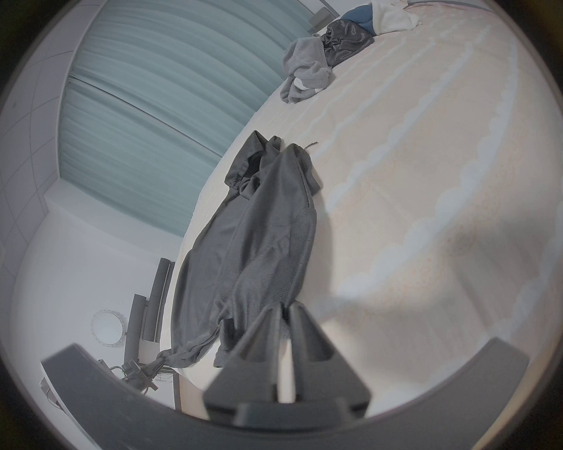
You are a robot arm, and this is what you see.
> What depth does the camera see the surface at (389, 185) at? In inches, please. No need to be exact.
Estimated at 4 in.
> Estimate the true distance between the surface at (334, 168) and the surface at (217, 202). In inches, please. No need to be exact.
Roughly 17 in.
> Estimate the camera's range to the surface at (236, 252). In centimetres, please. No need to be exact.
Around 17 cm.
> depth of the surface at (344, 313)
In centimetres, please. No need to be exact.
Close to 9 cm.
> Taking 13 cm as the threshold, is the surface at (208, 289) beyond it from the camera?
Yes.
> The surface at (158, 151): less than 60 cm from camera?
No.
